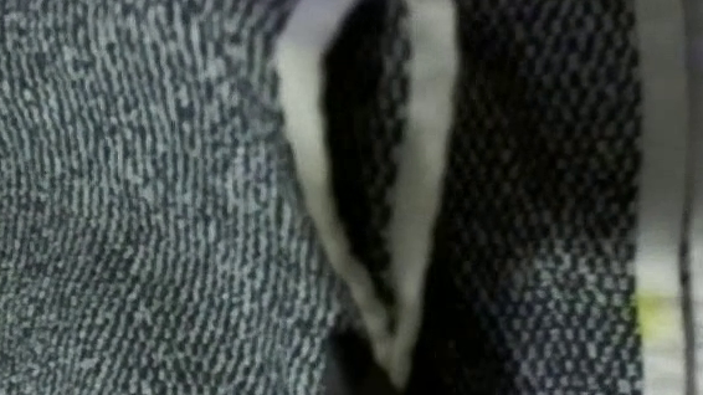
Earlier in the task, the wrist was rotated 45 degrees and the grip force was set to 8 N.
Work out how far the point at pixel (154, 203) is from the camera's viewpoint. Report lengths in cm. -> approximately 18.5 centimetres
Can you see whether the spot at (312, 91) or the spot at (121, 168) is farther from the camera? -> the spot at (121, 168)
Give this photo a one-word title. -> Fabric
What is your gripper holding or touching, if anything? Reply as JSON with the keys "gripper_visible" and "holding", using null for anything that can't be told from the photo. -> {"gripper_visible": null, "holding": null}
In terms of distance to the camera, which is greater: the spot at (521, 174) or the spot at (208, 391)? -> the spot at (208, 391)
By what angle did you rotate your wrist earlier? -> 45 degrees
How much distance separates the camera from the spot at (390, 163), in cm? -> approximately 16.0 centimetres
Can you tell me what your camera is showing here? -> A blurry close-up of dark grey textured fabric with two pale strips that meet in a point near the bottom, and a pale vertical band along the right side.
